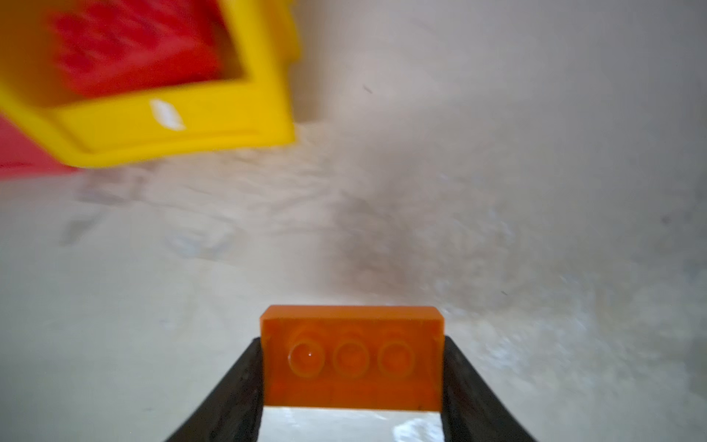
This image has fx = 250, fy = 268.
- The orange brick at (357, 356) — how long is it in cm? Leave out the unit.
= 6.1
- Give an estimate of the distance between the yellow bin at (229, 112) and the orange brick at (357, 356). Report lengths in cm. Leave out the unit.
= 10.6
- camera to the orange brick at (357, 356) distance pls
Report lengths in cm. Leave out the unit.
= 8.4
